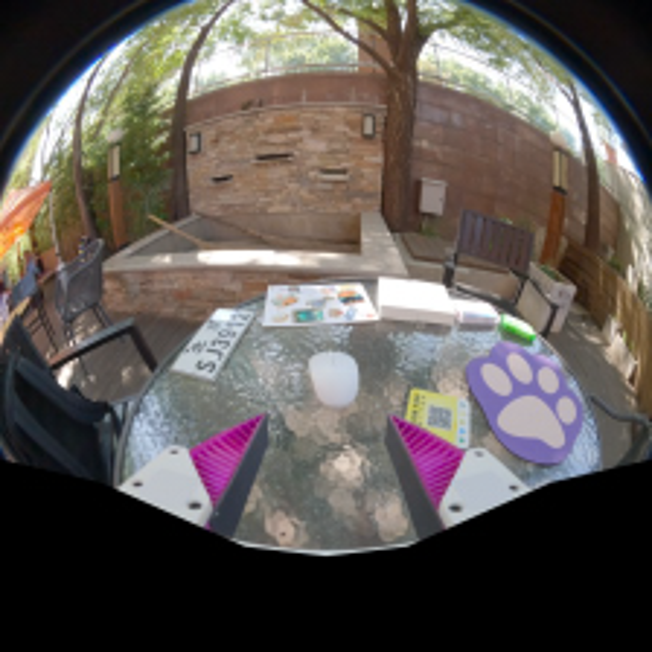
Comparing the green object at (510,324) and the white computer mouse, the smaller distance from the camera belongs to the white computer mouse.
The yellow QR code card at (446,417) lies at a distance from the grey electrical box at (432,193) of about 316 cm.
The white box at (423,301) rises 3 cm from the table.
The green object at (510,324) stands 2 cm high.
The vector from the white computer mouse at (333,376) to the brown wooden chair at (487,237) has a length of 133 cm.
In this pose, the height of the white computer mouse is 3 cm.
